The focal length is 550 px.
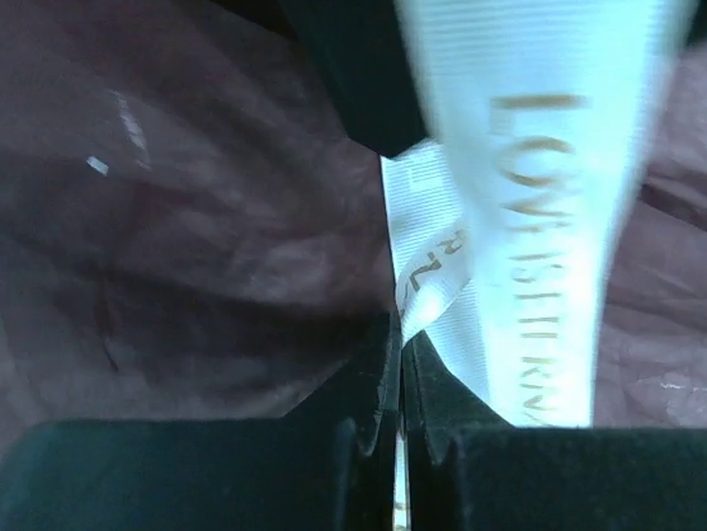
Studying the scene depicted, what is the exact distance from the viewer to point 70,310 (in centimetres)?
14.6

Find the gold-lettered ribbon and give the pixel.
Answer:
[543, 207]

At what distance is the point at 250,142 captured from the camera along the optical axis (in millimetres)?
134

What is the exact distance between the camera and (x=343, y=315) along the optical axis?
15.2 cm

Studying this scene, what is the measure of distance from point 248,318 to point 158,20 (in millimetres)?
75

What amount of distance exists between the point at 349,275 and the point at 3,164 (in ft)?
0.279

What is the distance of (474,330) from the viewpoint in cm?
14.8

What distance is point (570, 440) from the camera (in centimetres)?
3.3

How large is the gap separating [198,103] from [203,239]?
0.110 feet

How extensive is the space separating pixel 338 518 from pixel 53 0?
0.127 m

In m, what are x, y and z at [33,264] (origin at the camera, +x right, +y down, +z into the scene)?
(-0.078, 0.000, 0.141)

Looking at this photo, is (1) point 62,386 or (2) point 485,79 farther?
(1) point 62,386

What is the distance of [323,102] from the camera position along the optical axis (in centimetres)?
13.3

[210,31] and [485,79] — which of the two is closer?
[485,79]

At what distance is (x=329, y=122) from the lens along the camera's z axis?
0.134 m

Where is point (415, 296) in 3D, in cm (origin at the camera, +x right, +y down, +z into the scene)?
(1.6, 0.8, 14.2)

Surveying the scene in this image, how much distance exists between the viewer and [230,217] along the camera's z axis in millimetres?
141

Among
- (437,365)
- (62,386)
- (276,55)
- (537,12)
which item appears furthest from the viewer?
(62,386)
